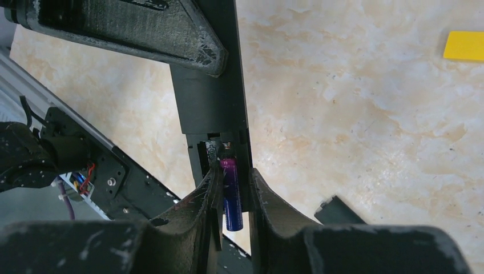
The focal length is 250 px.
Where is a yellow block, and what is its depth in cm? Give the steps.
Location: (464, 47)
Edge pixels: (463, 31), (463, 60)
Span in the image = 60 - 31 = 29 px
Real span ≈ 2.7 cm
Depth = focal length × real span / span in the image = 250 × 2.7 / 29 = 23.3 cm
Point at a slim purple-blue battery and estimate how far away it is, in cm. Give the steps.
Location: (232, 205)
Edge pixels: (228, 158), (235, 230)
Span in the image = √((235 - 228)² + (230 - 158)²) = 72 px
Real span ≈ 4.2 cm
Depth = focal length × real span / span in the image = 250 × 4.2 / 72 = 14.6 cm
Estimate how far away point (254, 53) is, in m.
0.316
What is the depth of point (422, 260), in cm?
3.1
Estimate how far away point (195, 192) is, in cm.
10.2
